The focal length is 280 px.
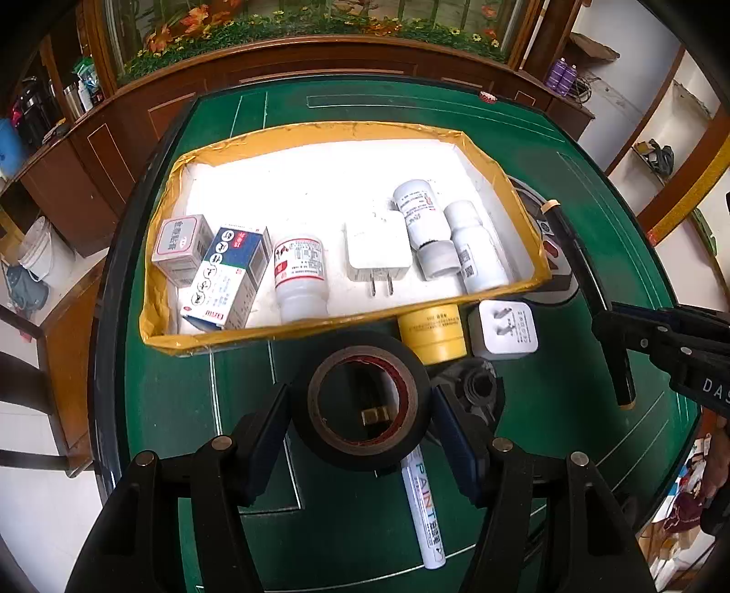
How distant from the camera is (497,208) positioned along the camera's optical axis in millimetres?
223

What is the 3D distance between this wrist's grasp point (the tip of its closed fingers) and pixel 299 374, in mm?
31

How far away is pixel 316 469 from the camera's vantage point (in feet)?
0.51

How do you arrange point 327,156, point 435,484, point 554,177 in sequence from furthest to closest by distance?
point 554,177
point 327,156
point 435,484

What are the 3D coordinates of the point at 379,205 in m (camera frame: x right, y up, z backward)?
(0.016, 0.095, -0.230)

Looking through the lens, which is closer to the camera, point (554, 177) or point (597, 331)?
point (597, 331)

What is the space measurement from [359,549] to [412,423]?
0.11m

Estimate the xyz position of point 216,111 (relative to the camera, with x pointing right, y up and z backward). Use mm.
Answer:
(-230, 320, -313)

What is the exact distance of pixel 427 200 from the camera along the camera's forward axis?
19.7cm

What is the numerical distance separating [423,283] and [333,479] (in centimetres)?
15.0

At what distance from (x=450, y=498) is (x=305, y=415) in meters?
0.12

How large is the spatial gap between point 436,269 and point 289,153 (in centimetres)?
18.0

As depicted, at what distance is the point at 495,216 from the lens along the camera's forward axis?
226mm

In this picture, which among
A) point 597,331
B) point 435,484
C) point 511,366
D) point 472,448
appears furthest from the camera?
point 511,366

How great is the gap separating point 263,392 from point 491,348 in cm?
15.4

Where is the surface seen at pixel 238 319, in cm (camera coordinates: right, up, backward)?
(-7.8, -0.3, -16.6)

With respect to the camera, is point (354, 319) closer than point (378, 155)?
Yes

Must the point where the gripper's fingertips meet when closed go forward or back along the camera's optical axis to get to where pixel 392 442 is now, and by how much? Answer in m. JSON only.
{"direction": "back", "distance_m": 0.022}

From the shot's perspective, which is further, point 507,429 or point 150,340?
point 507,429

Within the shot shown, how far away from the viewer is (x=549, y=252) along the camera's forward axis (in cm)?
24.9

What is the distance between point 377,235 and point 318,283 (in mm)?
59

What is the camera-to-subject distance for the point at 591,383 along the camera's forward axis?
0.19m

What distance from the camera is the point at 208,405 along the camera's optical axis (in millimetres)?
162

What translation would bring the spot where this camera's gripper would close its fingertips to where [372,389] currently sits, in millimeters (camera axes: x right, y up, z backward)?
(7, -10, -32)

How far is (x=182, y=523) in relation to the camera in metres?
0.12

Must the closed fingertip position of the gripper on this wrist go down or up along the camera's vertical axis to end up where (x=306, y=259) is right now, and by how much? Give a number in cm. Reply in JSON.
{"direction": "up", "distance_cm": 6.8}

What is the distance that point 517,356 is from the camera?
0.18 meters
